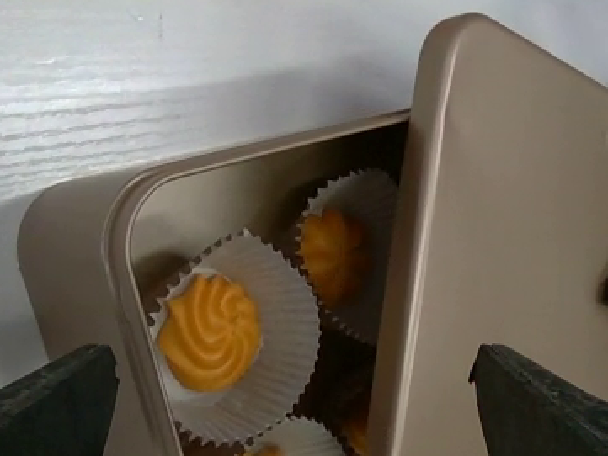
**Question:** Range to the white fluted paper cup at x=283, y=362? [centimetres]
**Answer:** Approx. 24.8 cm.

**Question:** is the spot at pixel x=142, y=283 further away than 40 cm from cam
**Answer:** No.

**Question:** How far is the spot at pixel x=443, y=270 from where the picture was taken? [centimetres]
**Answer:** Approx. 23.0 cm.

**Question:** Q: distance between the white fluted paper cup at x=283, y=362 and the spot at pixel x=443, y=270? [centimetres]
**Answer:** Approx. 7.0 cm.

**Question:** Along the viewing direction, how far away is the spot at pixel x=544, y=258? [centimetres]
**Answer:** Approx. 27.3 cm.

